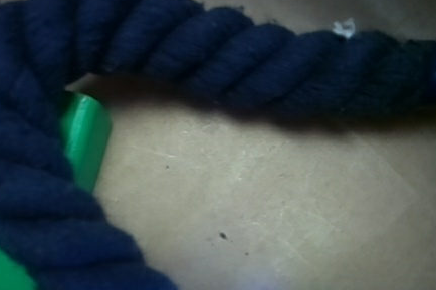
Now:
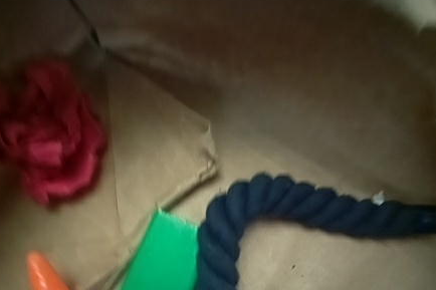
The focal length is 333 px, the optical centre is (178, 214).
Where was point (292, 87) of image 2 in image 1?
out of view
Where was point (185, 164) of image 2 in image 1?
out of view
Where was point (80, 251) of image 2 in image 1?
out of view
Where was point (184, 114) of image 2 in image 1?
out of view
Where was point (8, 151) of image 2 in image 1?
out of view
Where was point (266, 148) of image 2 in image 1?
out of view
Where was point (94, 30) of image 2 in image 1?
out of view
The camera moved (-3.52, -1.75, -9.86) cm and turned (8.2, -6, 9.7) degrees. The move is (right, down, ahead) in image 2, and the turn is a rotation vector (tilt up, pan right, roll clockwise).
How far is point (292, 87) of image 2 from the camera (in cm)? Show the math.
Same point in image 1: out of view, so can't triangulate
Depth by eye: about 13.9 cm
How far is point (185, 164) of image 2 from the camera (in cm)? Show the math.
Same point in image 1: out of view, so can't triangulate
Depth by eye: about 15.7 cm
